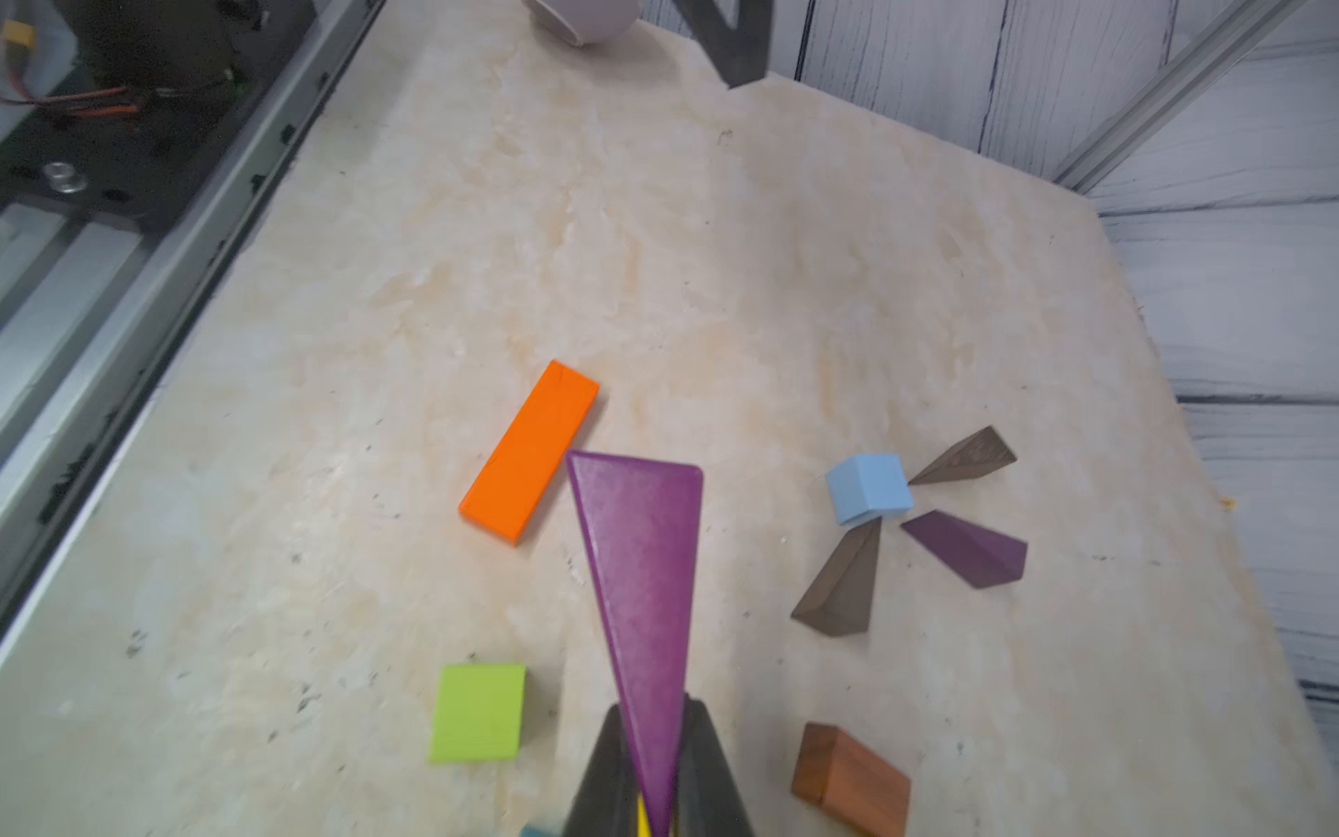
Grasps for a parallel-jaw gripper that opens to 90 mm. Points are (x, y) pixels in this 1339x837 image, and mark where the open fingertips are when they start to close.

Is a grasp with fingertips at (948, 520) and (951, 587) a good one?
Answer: Yes

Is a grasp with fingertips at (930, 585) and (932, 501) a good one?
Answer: Yes

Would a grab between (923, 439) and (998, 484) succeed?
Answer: Yes

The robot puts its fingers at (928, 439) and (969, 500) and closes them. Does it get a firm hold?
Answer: Yes

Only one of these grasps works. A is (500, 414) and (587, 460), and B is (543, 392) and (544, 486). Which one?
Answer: A

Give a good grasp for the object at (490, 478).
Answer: [[489, 428], [581, 478]]

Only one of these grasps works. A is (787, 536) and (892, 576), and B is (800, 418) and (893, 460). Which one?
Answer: A

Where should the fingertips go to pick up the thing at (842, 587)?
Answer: [[803, 527], [886, 561]]

